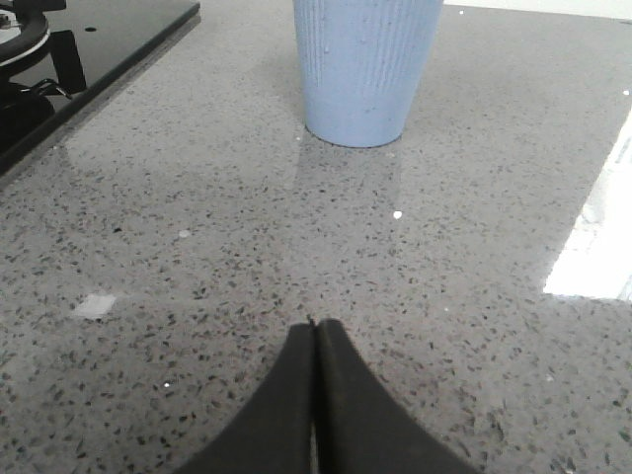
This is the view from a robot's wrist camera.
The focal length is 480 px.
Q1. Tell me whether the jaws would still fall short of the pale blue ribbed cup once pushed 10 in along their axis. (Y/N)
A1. N

